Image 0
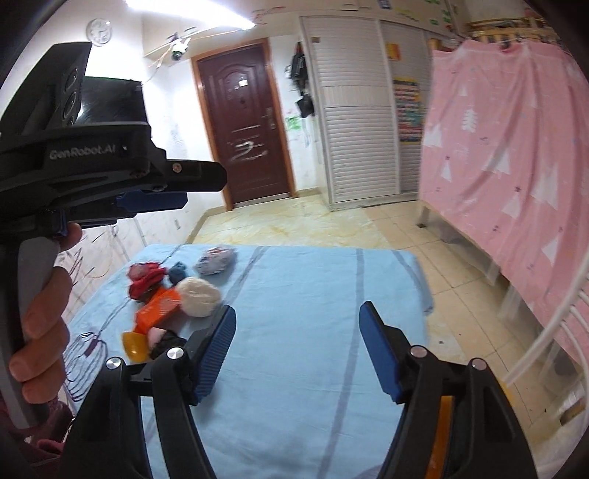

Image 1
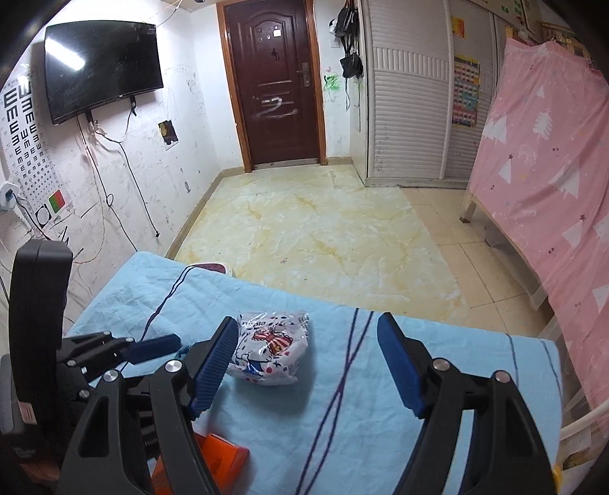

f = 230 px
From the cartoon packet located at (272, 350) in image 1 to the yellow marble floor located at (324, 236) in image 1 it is 4 feet.
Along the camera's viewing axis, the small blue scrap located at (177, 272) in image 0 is 1 foot out.
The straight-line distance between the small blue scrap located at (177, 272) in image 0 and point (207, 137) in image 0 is 8 feet.
